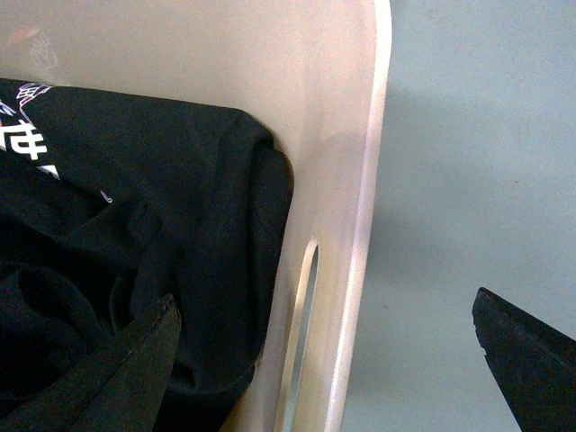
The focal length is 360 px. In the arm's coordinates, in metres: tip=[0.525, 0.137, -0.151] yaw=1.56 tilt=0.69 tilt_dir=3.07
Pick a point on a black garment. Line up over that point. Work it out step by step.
Black garment: at (168, 202)
Where the gripper would land: (316, 300)
Gap right in the image: about -0.072 m
Gap up in the image: about 0.048 m
Image right, in the arm's axes = (cos(yaw), sin(yaw)) = (cos(1.56), sin(1.56)) = (0.011, 1.000)
Image up, in the arm's axes = (-sin(yaw), cos(yaw)) = (-1.000, 0.011)
Move = gap right * image right + gap up * image up = -0.072 * (0.011, 1.000) + 0.048 * (-1.000, 0.011) = (-0.049, -0.071) m
Goal = tip + move = (0.525, 0.137) + (-0.049, -0.071) = (0.476, 0.066) m
Distance to move = sqrt((-0.049)^2 + (-0.071)^2) = 0.086 m
Lined up before the move (within 0.02 m)? 0.086 >= 0.02, so no
